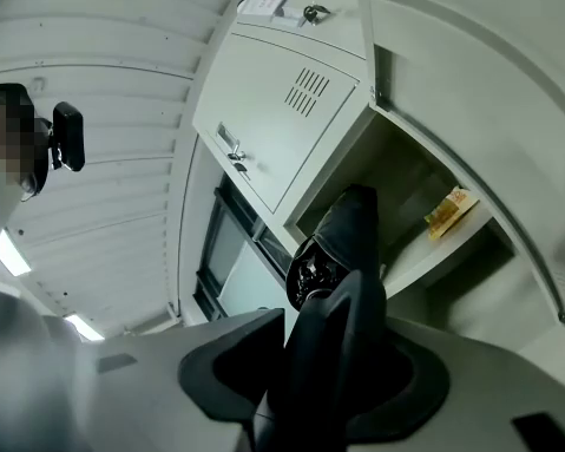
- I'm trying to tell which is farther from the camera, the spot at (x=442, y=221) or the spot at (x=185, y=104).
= spot at (x=185, y=104)
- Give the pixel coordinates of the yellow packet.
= (x=449, y=213)
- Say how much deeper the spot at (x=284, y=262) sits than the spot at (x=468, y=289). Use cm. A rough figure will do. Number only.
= 109
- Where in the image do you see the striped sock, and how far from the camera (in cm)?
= Not in view.
